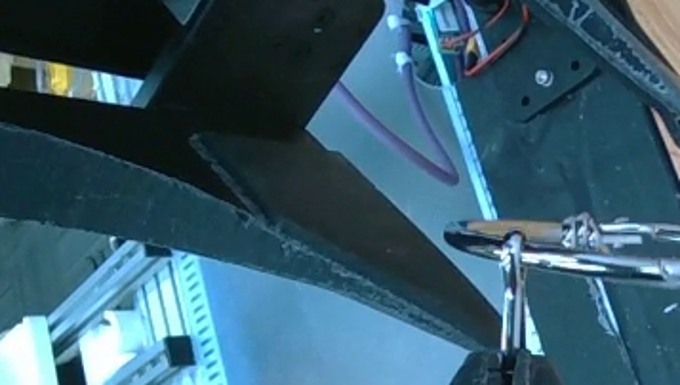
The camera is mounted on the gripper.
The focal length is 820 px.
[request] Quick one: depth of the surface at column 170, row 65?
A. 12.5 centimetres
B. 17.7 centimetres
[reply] B. 17.7 centimetres
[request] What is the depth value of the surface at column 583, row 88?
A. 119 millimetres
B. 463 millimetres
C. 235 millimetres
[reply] B. 463 millimetres
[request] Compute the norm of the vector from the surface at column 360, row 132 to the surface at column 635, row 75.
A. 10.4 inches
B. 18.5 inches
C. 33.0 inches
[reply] B. 18.5 inches
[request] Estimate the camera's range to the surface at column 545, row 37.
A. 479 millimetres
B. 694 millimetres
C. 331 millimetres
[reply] A. 479 millimetres
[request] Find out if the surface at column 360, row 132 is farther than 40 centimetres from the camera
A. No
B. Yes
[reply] B. Yes
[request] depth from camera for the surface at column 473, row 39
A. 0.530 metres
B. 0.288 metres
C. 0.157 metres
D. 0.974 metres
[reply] A. 0.530 metres
